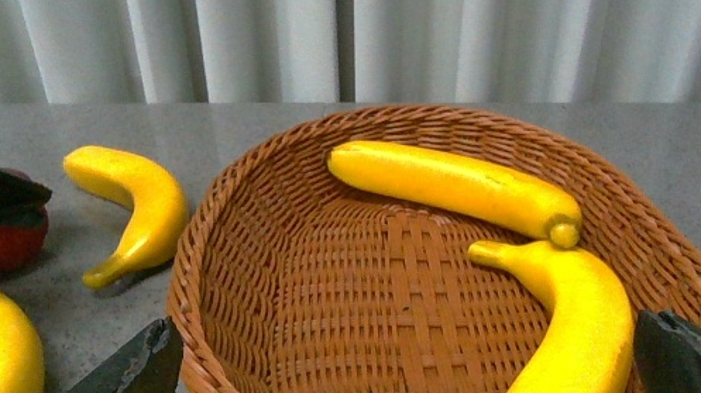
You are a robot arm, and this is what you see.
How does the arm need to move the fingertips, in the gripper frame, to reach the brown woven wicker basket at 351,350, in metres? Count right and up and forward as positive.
-0.005, -0.145, 0.141

